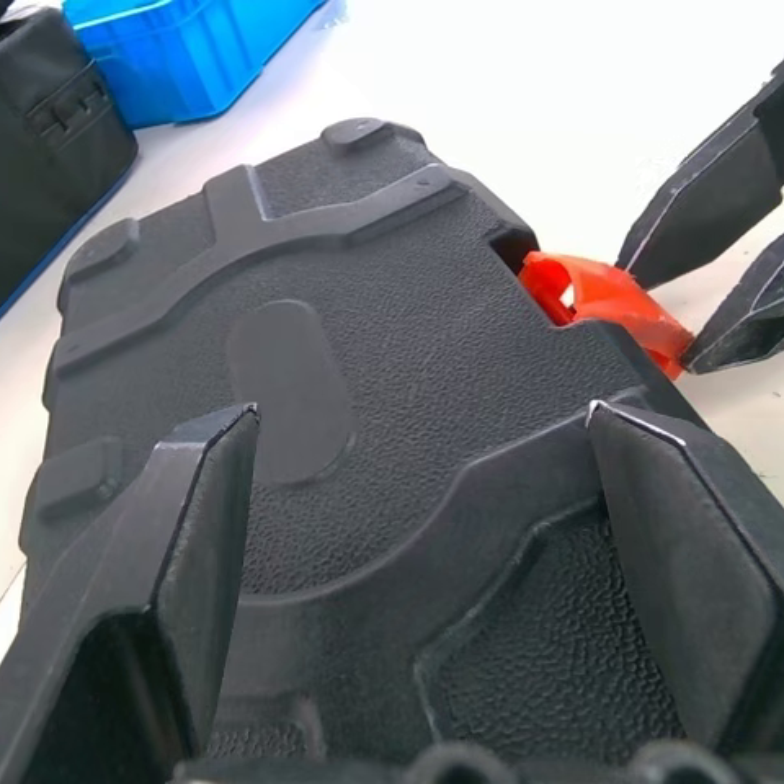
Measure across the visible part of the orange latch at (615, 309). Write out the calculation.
Actual size ≈ 4.6 cm
Opposite edges: (521, 264), (690, 346)
Size in pixels = sqrt((690 - 521)^2 + (346 - 264)^2) = 188 px
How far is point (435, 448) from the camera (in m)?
0.12
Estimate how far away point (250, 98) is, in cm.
44.1
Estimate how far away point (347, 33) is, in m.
0.47
